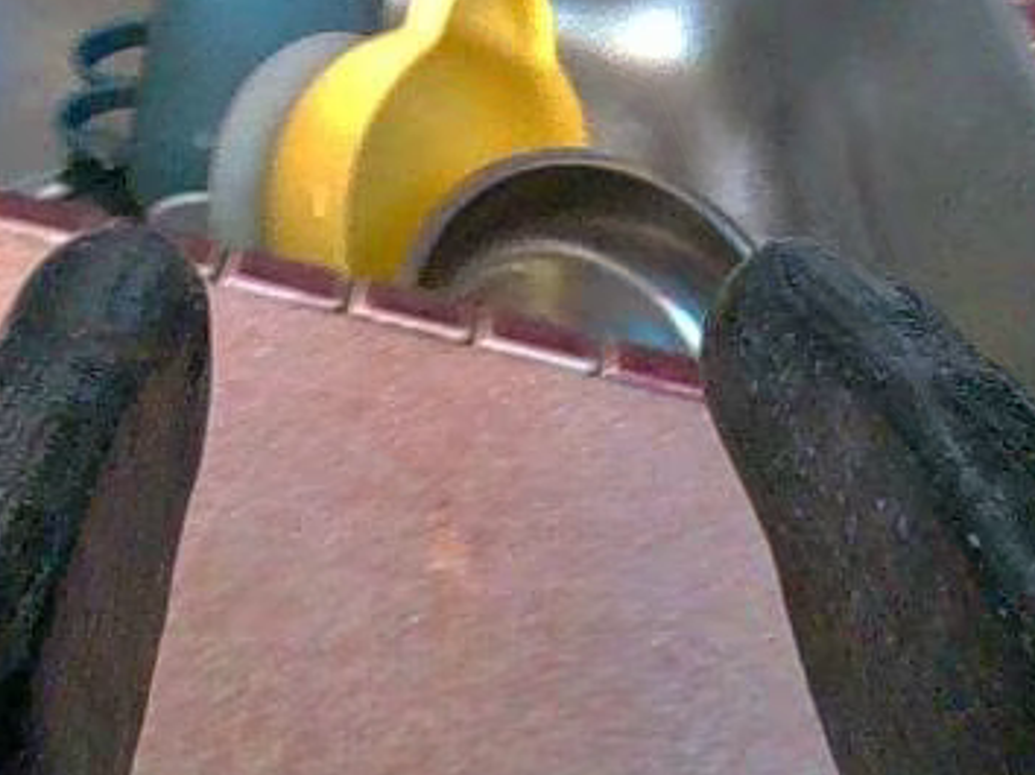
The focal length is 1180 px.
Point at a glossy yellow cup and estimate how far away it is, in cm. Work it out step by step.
Location: (451, 92)
Edge pixels: (266, 221), (551, 21)
Size in pixels = √((551 - 266)² + (221 - 21)²) = 348 px
Physical size ≈ 10.5 cm
Distance from the camera = focal length · physical size / size in pixels = 1180 · 10.5 / 348 = 35.6 cm
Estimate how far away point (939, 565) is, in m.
0.069
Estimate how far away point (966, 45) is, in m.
0.327
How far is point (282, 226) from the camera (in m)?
0.324
